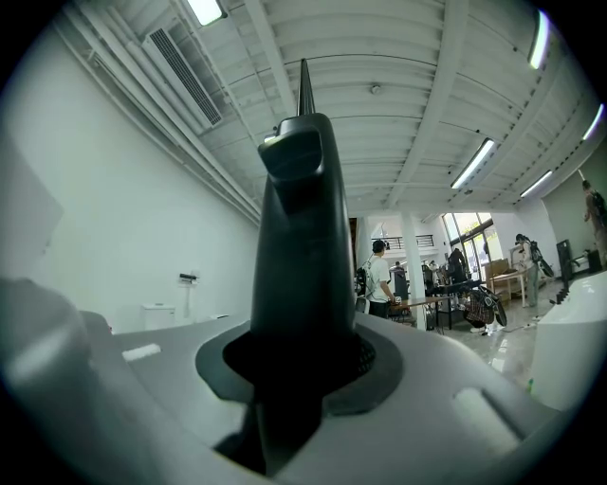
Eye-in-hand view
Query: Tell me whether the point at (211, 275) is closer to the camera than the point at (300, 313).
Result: no
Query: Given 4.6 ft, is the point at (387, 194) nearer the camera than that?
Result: no
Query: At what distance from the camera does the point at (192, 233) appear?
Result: around 5.7 ft
